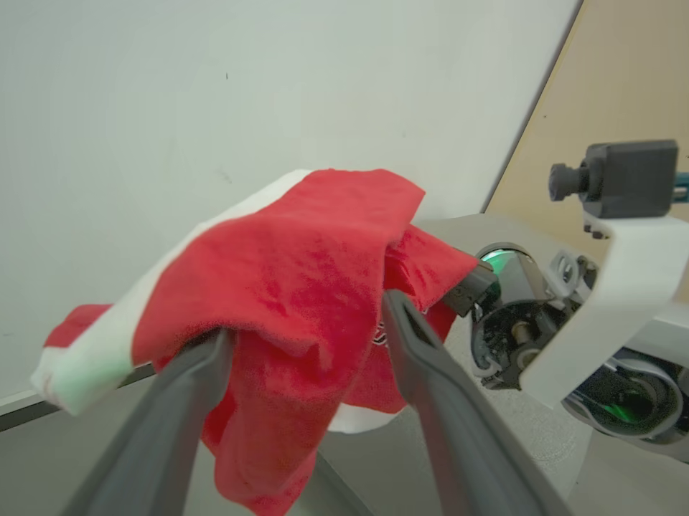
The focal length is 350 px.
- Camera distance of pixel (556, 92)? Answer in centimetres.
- 140.4 centimeters.
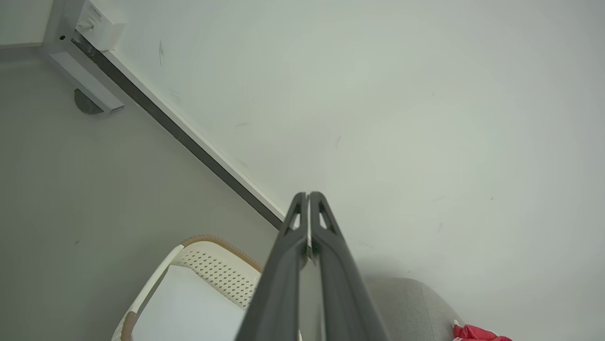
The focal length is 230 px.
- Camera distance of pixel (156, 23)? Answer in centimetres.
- 53.9 centimeters.
